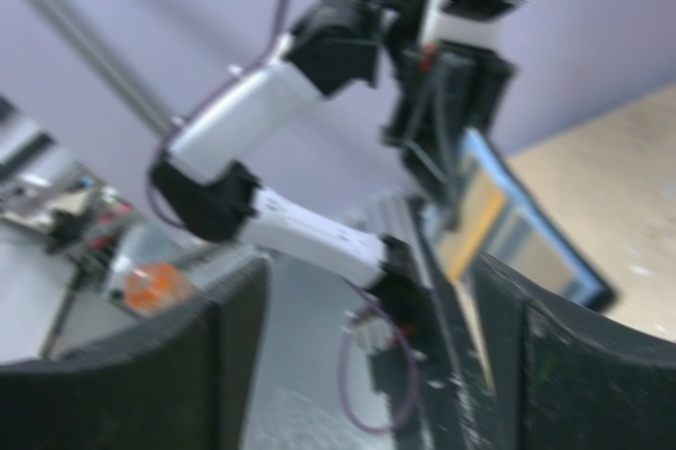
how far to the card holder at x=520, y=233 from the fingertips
14.8 cm
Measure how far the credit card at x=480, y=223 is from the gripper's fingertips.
16.5 cm
